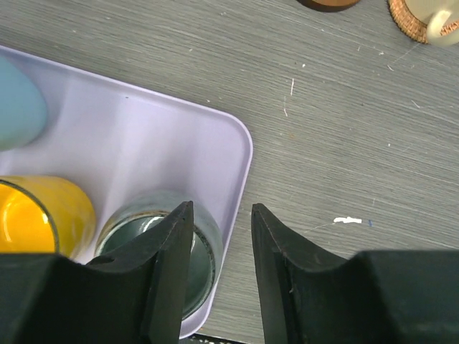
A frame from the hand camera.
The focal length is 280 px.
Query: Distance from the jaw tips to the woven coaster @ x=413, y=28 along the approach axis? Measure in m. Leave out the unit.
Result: 0.219
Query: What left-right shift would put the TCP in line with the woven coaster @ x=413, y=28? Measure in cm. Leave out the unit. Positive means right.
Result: 19.6
